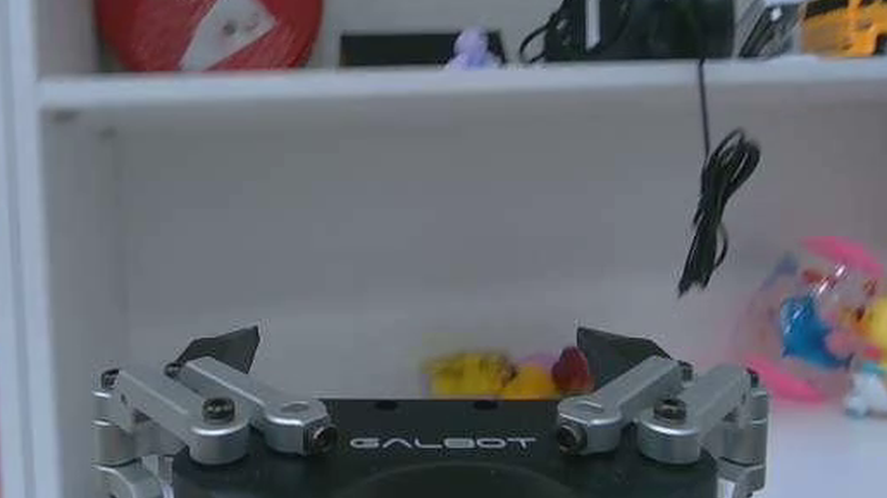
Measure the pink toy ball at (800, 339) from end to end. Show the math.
Physical size ~ 18.6 cm
Endpoints: (775, 395), (845, 239)
Size in the image = sqrt((845 - 775)**2 + (395 - 239)**2) = 171 px
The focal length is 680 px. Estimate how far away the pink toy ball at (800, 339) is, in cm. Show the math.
Distance from the camera = focal length * physical size / size in the image = 680 * 18.6 / 171 = 74.0 cm
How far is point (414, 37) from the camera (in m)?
0.662
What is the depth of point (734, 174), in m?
0.508
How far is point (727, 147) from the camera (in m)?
0.504
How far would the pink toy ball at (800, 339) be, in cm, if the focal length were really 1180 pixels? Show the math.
Distance from the camera = focal length * physical size / size in the image = 1180 * 18.6 / 171 = 128.4 cm
